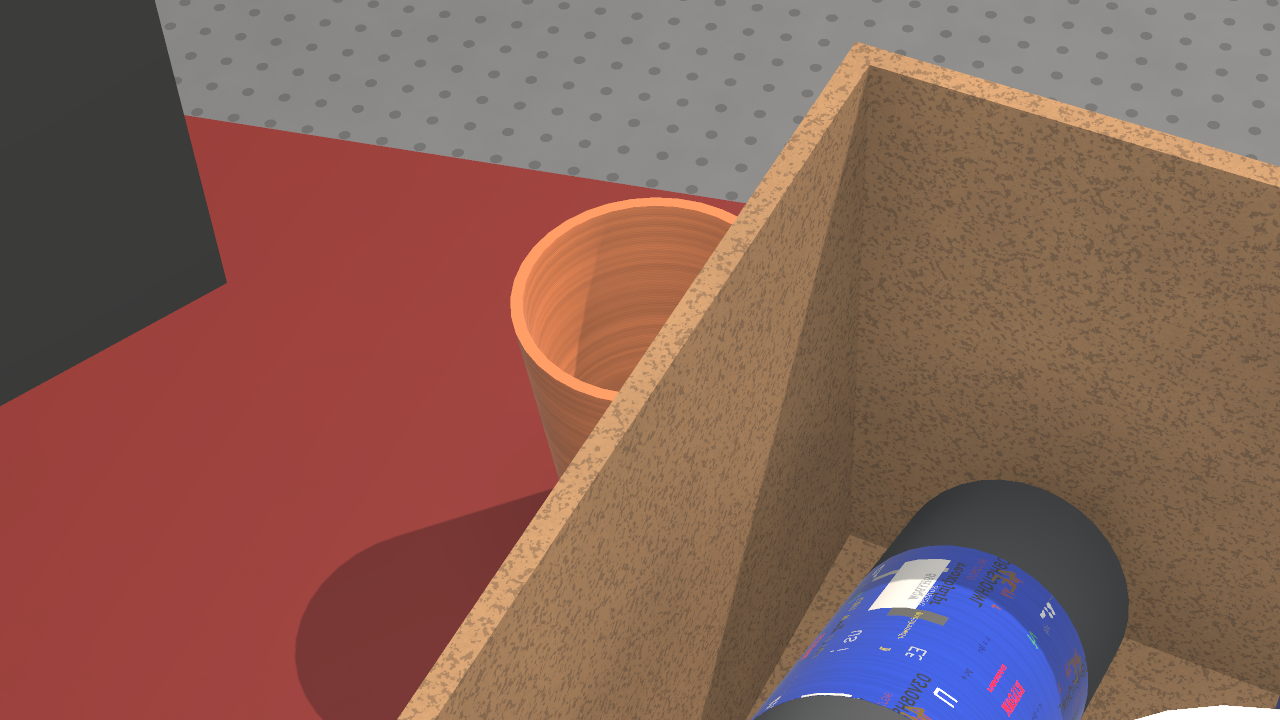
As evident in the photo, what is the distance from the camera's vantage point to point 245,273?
0.70 metres

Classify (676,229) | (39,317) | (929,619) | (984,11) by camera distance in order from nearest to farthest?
(39,317) < (929,619) < (676,229) < (984,11)

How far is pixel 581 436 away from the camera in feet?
1.83

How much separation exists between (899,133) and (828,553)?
14.2 cm

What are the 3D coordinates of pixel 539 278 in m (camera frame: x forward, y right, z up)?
(0.575, -0.025, 0.020)

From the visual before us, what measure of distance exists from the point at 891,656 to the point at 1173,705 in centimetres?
13.2

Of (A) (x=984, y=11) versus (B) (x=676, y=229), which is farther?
(A) (x=984, y=11)

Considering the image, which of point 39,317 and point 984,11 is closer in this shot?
point 39,317

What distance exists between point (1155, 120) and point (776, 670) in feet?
3.79

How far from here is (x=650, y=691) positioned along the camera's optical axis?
501 millimetres

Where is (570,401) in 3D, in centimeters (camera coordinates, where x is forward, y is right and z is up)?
(54.9, -1.7, -1.0)

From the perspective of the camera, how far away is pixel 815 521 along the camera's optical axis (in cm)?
58.3

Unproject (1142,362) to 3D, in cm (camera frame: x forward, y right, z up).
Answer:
(52.2, 11.4, -0.1)

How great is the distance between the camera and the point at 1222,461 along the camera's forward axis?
532mm

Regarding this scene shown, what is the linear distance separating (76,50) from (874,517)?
10.53 inches

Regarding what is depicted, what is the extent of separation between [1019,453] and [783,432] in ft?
0.23

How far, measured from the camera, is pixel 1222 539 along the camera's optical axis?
0.55m

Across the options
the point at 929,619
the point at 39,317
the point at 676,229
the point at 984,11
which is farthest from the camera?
the point at 984,11

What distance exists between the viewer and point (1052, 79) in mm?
1702

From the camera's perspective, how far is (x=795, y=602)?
0.59m

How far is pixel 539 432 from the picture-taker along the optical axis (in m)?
0.65

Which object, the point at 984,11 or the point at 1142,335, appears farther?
the point at 984,11

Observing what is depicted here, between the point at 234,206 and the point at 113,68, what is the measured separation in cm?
28.8
